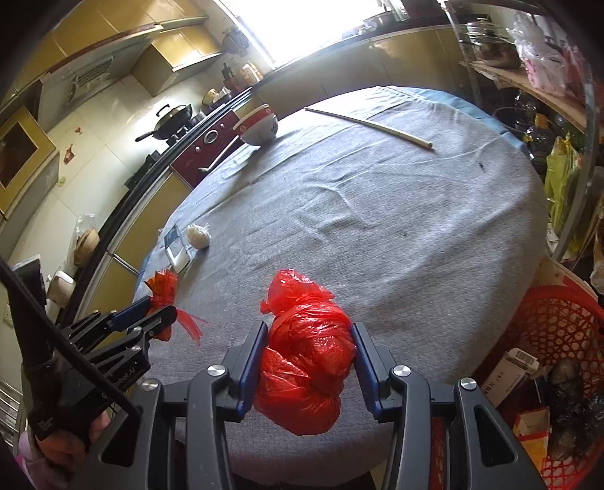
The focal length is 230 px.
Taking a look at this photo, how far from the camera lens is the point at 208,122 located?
93.9 centimetres

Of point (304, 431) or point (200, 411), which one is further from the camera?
point (304, 431)

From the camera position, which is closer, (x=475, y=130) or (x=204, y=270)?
(x=475, y=130)

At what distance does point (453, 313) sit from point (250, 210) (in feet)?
1.092

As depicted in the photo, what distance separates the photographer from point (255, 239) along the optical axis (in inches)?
12.46

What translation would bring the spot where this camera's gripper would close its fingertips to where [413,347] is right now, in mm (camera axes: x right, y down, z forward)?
(72, 19, 9)

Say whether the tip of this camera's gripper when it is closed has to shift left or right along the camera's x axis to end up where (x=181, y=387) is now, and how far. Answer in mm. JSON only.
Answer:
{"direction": "left", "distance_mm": 44}

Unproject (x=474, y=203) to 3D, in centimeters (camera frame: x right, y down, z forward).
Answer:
(15.3, -5.6, 16.4)

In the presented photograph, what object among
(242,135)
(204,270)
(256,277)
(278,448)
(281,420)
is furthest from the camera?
(242,135)

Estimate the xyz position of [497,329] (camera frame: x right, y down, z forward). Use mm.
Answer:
(131, 44, 113)

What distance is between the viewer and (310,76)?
3.736 feet

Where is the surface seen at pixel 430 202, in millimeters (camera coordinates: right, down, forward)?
(121, -61, 197)

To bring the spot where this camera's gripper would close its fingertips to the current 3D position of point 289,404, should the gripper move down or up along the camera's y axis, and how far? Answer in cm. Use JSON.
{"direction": "down", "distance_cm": 1.8}

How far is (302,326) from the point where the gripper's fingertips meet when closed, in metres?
0.037

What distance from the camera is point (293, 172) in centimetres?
38.0

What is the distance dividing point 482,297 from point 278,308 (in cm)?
13.6

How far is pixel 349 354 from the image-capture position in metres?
0.090

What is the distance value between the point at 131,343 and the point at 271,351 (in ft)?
0.423

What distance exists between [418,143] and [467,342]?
26.0 cm

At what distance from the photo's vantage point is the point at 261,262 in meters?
0.279

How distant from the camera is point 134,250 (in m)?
0.640

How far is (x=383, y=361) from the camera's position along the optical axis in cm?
7.7

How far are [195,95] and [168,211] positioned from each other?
1544mm

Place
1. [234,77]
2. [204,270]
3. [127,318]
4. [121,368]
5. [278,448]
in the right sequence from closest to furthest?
1. [121,368]
2. [278,448]
3. [127,318]
4. [204,270]
5. [234,77]

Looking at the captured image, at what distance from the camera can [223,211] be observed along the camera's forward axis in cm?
44.1

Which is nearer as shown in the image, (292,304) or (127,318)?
(292,304)

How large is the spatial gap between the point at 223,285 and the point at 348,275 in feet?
0.570
